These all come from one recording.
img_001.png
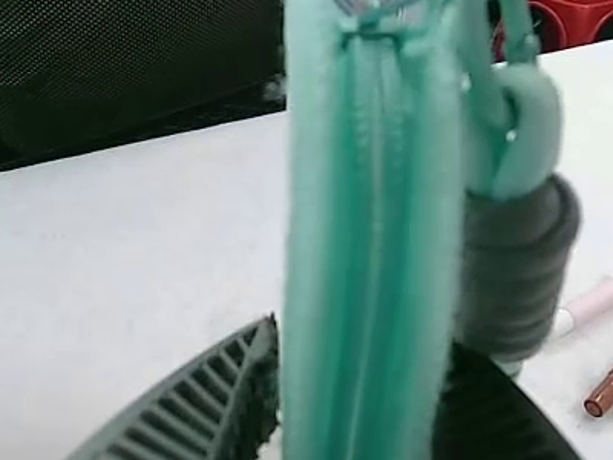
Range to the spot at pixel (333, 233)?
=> 92 mm
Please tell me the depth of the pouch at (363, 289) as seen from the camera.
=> 94 mm
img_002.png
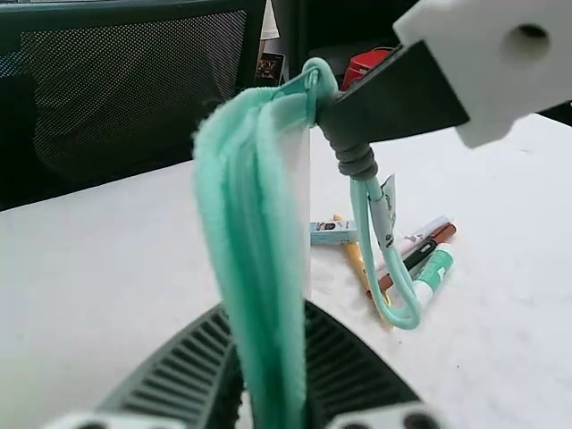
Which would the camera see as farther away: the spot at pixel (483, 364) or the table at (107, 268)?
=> The table at (107, 268)
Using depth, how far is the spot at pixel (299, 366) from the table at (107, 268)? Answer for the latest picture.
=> 328 mm
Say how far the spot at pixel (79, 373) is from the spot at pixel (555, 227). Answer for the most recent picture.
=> 454 mm
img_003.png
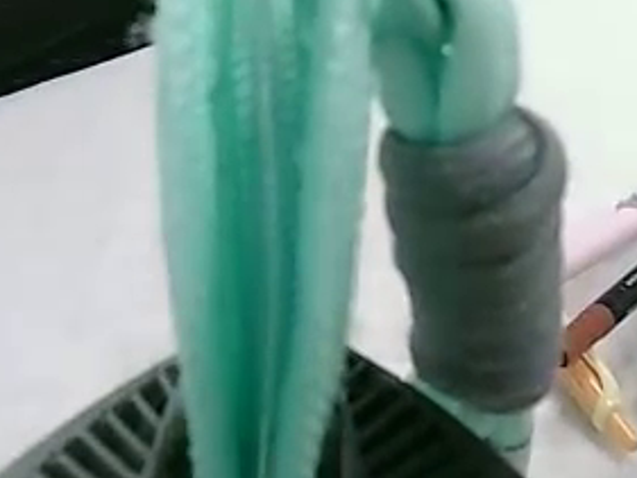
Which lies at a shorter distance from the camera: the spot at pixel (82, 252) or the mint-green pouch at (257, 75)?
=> The mint-green pouch at (257, 75)
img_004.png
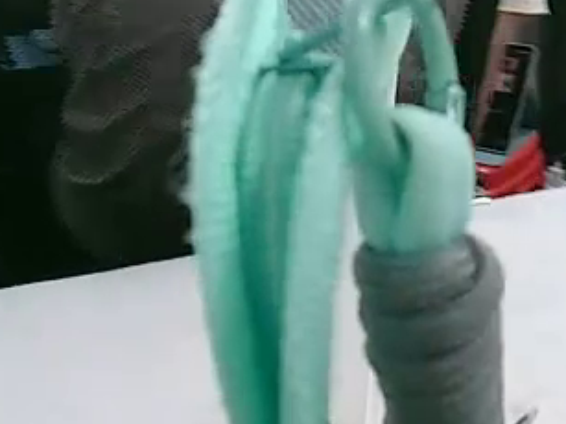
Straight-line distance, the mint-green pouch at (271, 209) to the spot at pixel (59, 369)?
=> 338 mm
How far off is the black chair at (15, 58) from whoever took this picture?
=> 608 mm
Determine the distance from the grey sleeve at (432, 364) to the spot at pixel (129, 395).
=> 304 mm
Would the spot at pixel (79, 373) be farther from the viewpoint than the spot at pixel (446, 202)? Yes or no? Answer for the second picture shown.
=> No
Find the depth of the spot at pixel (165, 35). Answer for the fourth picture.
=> 611 mm
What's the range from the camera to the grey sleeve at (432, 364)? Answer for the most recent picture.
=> 113 mm
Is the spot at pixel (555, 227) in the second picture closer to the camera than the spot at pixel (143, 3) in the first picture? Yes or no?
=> Yes
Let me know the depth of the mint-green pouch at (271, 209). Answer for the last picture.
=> 106 mm
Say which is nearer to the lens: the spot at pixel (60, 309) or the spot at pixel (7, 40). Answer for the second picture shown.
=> The spot at pixel (60, 309)
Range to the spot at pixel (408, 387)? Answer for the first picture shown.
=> 98 mm
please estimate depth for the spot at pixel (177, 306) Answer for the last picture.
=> 460 mm
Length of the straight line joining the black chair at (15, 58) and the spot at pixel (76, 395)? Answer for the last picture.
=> 300 mm
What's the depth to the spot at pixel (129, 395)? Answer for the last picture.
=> 394 mm
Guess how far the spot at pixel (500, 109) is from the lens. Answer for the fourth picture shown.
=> 1423 mm
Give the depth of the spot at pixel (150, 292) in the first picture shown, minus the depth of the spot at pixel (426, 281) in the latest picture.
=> 253 mm
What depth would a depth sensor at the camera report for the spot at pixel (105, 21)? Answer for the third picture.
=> 760 mm
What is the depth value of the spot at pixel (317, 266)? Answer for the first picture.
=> 94 mm
